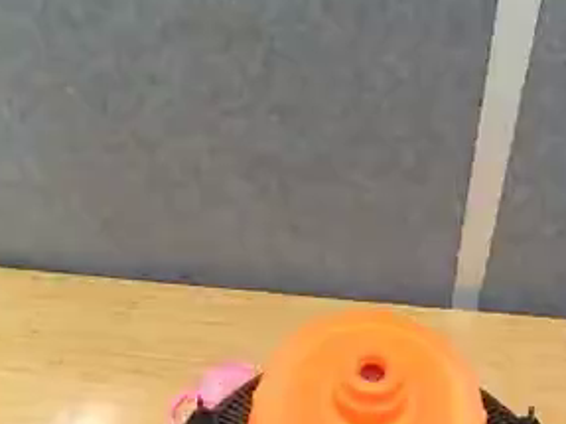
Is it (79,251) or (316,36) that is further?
(79,251)

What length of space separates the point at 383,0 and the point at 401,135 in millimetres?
141

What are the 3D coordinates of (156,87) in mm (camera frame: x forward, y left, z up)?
(641, 147, 143)

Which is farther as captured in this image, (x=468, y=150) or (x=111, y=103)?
(x=111, y=103)

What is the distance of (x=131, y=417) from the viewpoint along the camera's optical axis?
1.908 ft

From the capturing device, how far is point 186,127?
659mm

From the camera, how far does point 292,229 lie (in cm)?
69.8

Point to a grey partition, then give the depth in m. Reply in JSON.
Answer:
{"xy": [148, 71], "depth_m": 0.632}

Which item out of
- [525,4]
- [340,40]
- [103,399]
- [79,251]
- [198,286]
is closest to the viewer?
[525,4]

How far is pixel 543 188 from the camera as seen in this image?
1.832ft

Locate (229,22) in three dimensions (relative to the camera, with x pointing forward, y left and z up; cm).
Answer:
(57.3, 5.2, 19.8)

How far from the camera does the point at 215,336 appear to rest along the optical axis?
678 mm

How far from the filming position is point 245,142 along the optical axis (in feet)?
2.122

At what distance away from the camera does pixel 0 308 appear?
78.8 centimetres

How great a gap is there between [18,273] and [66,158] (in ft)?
0.850

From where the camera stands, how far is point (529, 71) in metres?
0.500

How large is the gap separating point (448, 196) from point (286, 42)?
0.863 feet

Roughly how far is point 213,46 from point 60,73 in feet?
0.681
